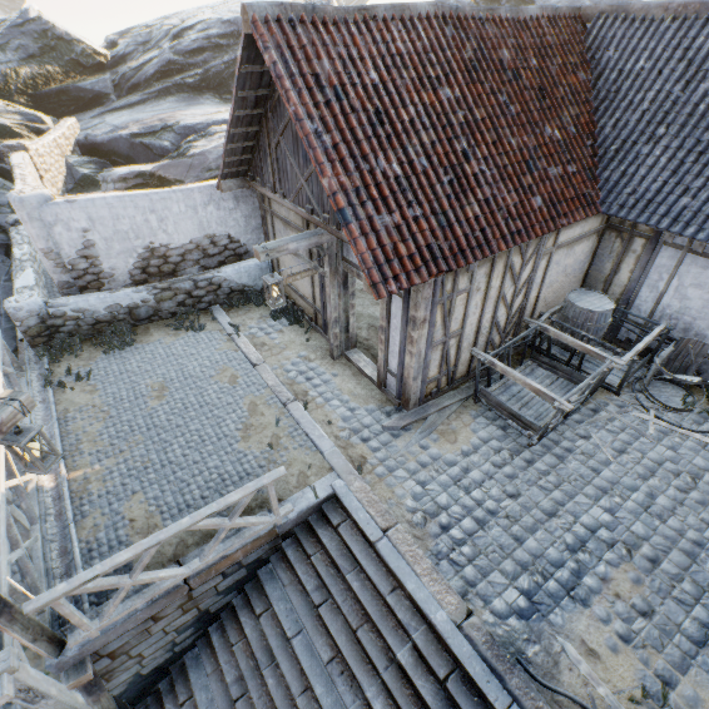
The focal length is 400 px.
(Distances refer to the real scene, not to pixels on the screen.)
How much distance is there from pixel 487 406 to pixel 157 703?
7550mm

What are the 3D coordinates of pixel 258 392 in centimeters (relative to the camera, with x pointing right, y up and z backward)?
(-197, -78, -821)

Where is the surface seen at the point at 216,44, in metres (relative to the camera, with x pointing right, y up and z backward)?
(-6.69, 14.98, -19.25)

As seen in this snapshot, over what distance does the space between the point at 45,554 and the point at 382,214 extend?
6746 mm

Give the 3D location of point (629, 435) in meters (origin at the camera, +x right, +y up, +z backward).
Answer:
(4.95, -1.45, -7.28)

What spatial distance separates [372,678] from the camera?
17.0ft

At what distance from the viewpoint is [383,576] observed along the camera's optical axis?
560cm

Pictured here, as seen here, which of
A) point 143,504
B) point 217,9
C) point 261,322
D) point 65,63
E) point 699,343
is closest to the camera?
point 143,504

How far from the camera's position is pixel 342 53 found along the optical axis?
5.88 m

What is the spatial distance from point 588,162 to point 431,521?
7.33 metres

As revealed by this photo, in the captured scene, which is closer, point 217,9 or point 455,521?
point 455,521

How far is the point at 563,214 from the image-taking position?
7.25m

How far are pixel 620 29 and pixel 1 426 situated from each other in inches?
483

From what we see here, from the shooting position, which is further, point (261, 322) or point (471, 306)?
point (261, 322)

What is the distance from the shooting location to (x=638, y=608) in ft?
16.8

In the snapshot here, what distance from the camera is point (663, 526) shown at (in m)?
5.96

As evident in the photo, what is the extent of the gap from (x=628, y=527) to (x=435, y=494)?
2.80 meters

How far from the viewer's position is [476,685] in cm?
460

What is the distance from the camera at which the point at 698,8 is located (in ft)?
24.0

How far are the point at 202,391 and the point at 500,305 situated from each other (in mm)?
6191

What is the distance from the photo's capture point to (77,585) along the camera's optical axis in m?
4.28

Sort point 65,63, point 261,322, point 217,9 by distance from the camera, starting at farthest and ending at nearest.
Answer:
point 217,9, point 65,63, point 261,322

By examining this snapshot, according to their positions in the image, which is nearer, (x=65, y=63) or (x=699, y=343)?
(x=699, y=343)
